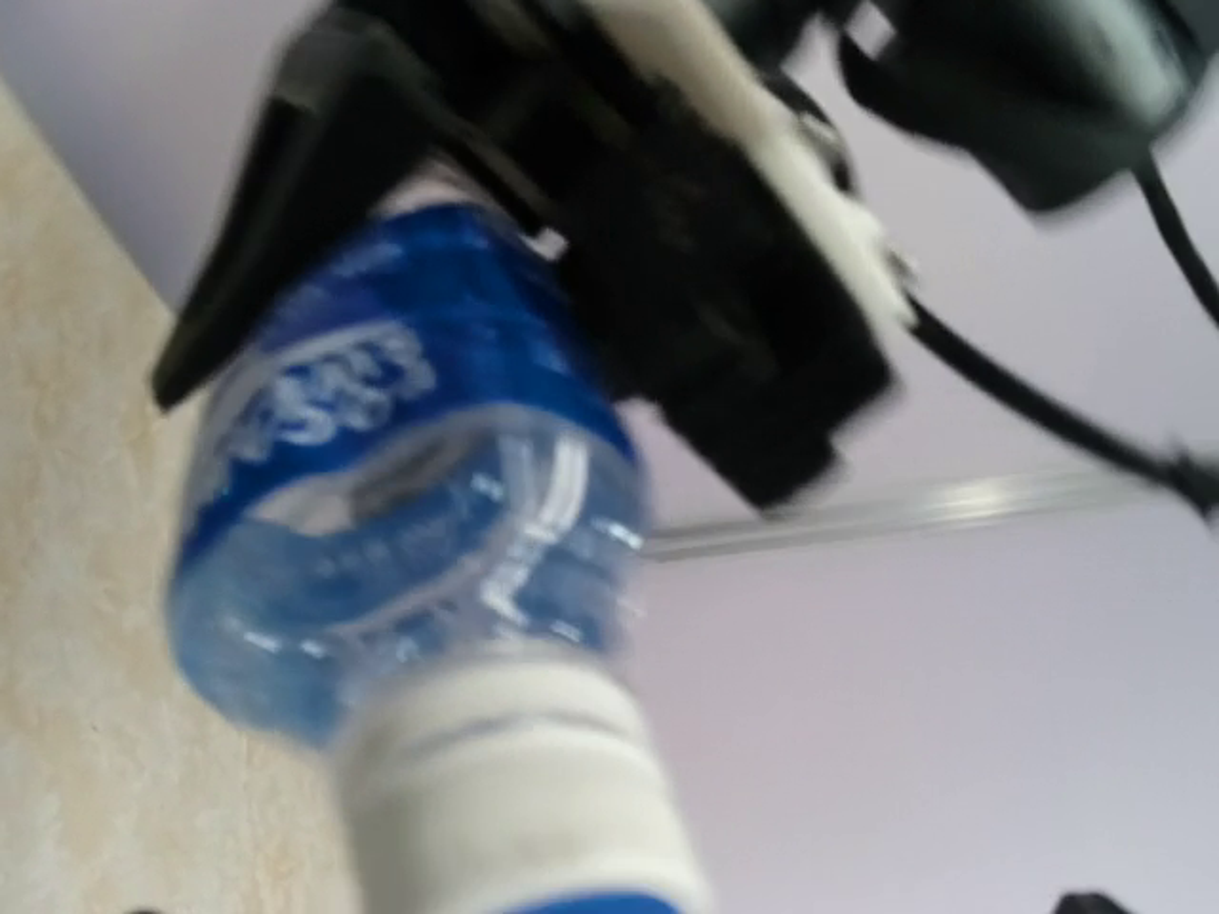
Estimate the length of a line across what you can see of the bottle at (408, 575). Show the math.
Actual size ≈ 5.4 cm
Endpoints: (168, 612), (640, 540)
Size in the image = √((640 − 168)² + (612 − 540)²) = 477 px
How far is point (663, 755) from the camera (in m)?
0.825
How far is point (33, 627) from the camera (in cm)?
44.3
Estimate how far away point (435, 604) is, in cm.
9.2
